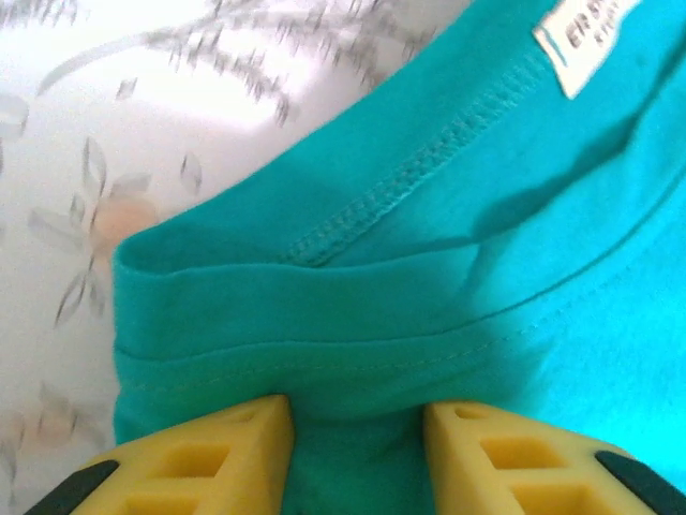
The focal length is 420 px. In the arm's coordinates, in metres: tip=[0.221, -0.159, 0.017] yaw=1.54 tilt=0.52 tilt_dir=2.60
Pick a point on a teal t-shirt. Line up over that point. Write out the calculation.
Teal t-shirt: at (473, 238)
Where the gripper would land: (354, 411)
Error right in the picture ≈ 0.028 m
Error up in the picture ≈ 0.039 m
Picture right, in the arm's axes = (cos(yaw), sin(yaw)) = (cos(1.54), sin(1.54)) = (0.031, 1.000)
Picture up, in the arm's axes = (-sin(yaw), cos(yaw)) = (-1.000, 0.031)
Move = error right · picture right + error up · picture up = 0.028 · (0.031, 1.000) + 0.039 · (-1.000, 0.031) = (-0.038, 0.029) m
New position = tip + move = (0.221, -0.159) + (-0.038, 0.029) = (0.183, -0.130) m
Length of the move = √((-0.038)² + 0.029²) = 0.048 m
Lined up to begin with (within 0.02 m)? 0.048 ≥ 0.02, so no
